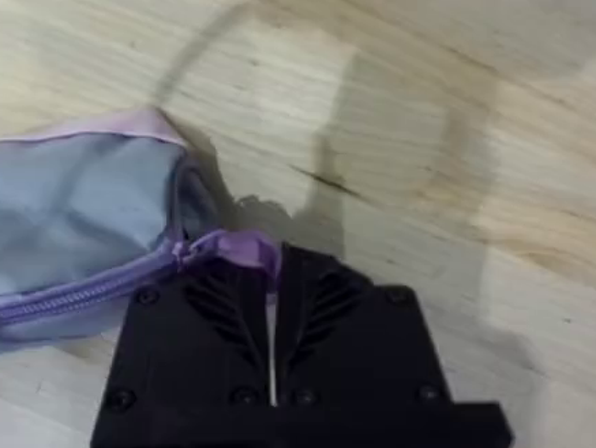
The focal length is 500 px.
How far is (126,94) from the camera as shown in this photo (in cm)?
20.9

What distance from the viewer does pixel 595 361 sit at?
228mm

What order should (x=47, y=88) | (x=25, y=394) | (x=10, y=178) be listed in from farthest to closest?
(x=25, y=394), (x=47, y=88), (x=10, y=178)

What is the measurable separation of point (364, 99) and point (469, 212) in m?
0.064

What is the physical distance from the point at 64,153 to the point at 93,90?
0.034 metres

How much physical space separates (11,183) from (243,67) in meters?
0.102

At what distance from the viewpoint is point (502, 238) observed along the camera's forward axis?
8.44 inches

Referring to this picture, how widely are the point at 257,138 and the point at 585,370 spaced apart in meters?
0.179

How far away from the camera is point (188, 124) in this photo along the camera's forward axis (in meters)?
0.210

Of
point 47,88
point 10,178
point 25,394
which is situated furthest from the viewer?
point 25,394

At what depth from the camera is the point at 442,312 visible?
0.228m

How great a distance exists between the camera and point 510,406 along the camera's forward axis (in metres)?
0.239

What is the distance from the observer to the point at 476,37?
0.191m

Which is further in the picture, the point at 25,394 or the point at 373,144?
the point at 25,394

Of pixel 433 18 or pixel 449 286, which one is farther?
pixel 449 286

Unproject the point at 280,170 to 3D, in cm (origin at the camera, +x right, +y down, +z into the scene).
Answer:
(-0.8, -2.3, 21.3)

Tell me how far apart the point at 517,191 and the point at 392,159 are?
0.171ft

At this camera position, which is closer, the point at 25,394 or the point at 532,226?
the point at 532,226

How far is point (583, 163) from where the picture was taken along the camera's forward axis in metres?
0.202

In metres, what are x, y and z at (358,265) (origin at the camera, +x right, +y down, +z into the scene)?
(0.027, 0.019, 0.224)

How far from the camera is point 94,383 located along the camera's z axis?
25.7cm

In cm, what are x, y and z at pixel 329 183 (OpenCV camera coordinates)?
(1.3, -1.7, 21.3)

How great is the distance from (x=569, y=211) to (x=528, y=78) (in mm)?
57
